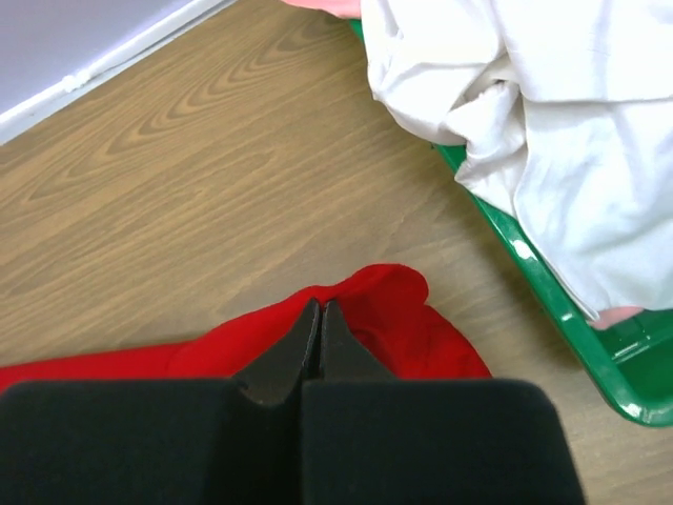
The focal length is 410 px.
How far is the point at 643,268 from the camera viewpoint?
0.228m

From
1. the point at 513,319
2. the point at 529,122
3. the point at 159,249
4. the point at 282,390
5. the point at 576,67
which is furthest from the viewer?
the point at 159,249

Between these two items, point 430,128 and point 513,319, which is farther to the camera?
point 513,319

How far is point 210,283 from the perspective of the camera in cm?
31.7

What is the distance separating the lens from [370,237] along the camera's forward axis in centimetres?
28.9

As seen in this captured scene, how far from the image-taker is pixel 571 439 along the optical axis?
24.6 centimetres

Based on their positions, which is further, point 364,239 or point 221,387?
point 364,239

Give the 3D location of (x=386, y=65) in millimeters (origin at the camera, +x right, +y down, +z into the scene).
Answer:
(23, -94, 205)

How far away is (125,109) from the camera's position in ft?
1.166

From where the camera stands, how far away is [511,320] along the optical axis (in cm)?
26.1

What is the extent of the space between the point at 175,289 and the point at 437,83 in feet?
0.810

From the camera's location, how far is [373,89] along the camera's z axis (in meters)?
0.204

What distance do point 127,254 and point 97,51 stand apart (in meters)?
0.188

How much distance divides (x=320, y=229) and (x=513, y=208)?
13.8 cm

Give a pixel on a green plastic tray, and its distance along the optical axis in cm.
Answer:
(547, 289), 20.0 cm

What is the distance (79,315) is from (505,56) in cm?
36.4

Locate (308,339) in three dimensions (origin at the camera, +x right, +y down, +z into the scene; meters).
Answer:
(-0.008, 0.022, 0.105)

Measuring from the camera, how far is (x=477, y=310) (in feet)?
0.874
